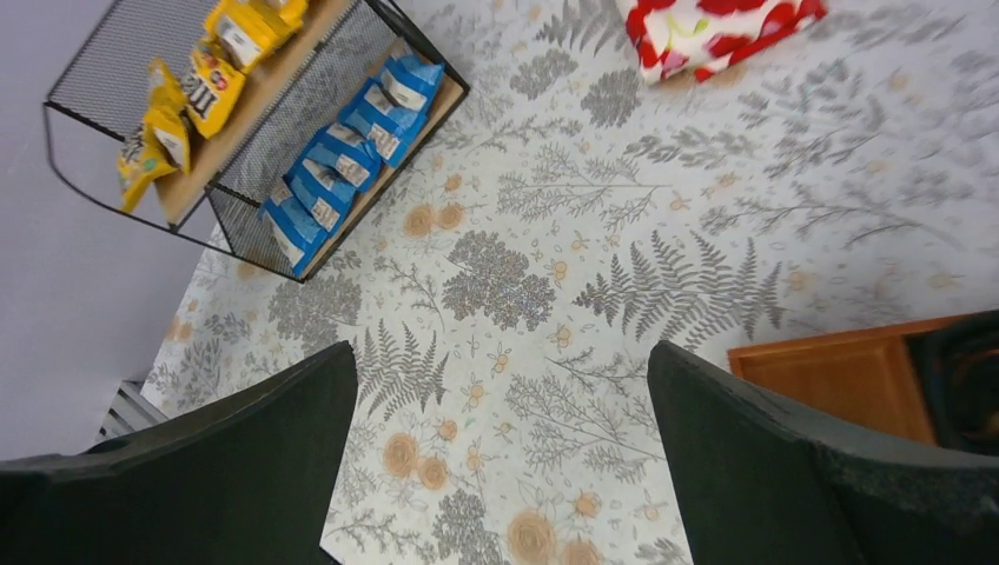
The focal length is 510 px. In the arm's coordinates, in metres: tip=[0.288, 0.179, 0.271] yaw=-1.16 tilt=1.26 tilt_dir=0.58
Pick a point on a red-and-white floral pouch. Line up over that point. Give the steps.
Red-and-white floral pouch: at (692, 34)
Going straight down, the gripper lands at: (678, 422)
Error right in the image: about 0.053 m
Error up in the image: about 0.295 m
Image right, in the arm's axes = (cos(yaw), sin(yaw)) = (cos(-1.16), sin(-1.16)) = (0.399, -0.917)
Image up, in the arm's axes = (-sin(yaw), cos(yaw)) = (0.917, 0.399)
Move = error right * image right + error up * image up = 0.053 * (0.399, -0.917) + 0.295 * (0.917, 0.399) = (0.292, 0.069) m
Target = tip + move = (0.288, 0.179) + (0.292, 0.069) = (0.580, 0.248) m
Length of the move = sqrt(0.292^2 + 0.069^2) = 0.300 m
Lined up before moving (within 0.02 m)? 0.300 >= 0.02, so no
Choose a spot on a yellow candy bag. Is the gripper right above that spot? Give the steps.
Yellow candy bag: at (213, 82)
Going straight down, the gripper lands at: (678, 422)
Error right in the image: about -0.322 m
Error up in the image: about 0.285 m
Image right, in the arm's axes = (cos(yaw), sin(yaw)) = (cos(-1.16), sin(-1.16)) = (0.399, -0.917)
Image up, in the arm's axes = (-sin(yaw), cos(yaw)) = (0.917, 0.399)
Move = error right * image right + error up * image up = -0.322 * (0.399, -0.917) + 0.285 * (0.917, 0.399) = (0.133, 0.409) m
Target = tip + move = (0.288, 0.179) + (0.133, 0.409) = (0.421, 0.588) m
Length of the move = sqrt(0.133^2 + 0.409^2) = 0.430 m
Lined up (within 0.02 m)? 0.430 >= 0.02, so no
